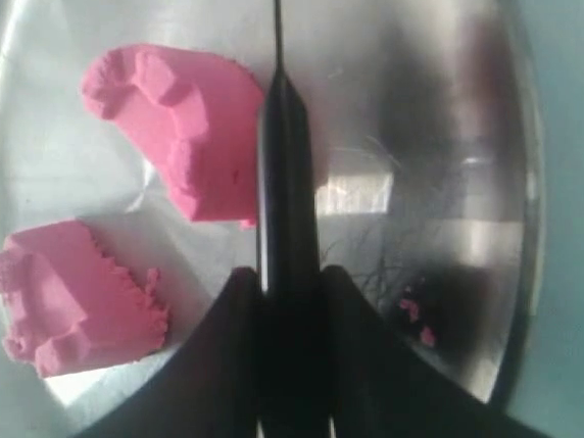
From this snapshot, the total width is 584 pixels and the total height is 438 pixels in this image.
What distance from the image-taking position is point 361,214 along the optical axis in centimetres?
13.4

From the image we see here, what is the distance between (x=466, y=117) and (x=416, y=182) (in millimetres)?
19

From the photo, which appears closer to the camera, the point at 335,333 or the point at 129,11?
the point at 335,333

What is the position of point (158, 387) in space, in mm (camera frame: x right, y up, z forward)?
(-20, -25, 75)

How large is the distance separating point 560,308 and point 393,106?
0.197 feet

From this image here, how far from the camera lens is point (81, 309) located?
0.554ft

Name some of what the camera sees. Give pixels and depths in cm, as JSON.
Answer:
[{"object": "plate", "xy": [442, 95], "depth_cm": 12.2}, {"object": "knife", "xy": [284, 156], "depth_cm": 11.2}]

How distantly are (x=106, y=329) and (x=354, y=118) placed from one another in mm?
105

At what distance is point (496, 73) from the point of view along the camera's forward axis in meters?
0.116

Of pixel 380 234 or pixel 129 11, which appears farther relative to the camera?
pixel 129 11

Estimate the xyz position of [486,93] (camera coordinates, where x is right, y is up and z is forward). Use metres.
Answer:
(0.045, 0.029, 0.117)

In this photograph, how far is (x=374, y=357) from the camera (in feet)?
0.267

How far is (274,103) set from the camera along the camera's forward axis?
0.379ft

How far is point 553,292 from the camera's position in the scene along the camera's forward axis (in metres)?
0.112

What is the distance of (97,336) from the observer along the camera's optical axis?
0.164 meters

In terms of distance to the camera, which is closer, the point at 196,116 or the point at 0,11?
the point at 196,116

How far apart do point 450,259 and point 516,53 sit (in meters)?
0.049

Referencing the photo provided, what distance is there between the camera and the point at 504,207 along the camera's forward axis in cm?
11.4
